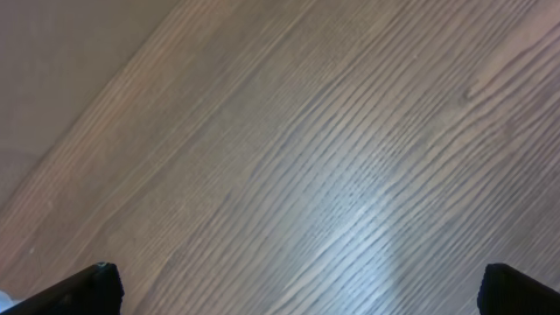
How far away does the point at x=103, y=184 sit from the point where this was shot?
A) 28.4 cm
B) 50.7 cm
B) 50.7 cm
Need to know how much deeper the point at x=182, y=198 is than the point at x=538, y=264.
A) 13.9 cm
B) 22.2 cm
A) 13.9 cm
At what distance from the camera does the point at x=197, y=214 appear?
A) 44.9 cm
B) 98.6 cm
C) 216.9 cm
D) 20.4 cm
A) 44.9 cm
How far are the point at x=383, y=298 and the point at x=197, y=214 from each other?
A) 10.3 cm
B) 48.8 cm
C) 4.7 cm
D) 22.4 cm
D) 22.4 cm
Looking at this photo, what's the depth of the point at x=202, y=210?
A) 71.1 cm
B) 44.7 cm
B) 44.7 cm
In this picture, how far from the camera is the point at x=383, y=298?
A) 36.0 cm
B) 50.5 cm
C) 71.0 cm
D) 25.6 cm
A) 36.0 cm
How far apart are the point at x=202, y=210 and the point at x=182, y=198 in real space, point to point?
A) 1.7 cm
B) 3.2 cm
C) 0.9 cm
B) 3.2 cm
